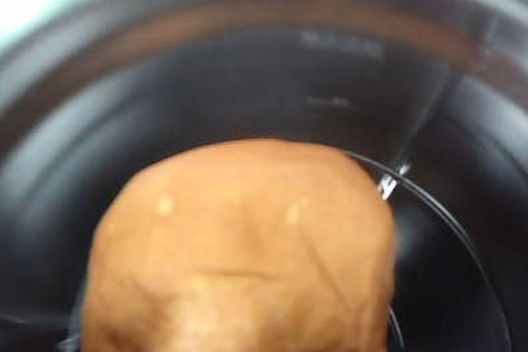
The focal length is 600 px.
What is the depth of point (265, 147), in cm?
8.5
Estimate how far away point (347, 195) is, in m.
0.080
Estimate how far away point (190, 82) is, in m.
0.117
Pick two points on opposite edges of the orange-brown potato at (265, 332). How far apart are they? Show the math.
Physical size ≈ 4.2 cm
Edges: (81, 330), (387, 334)
Size in the image = √((387 − 81)² + (334 − 330)²) = 306 px
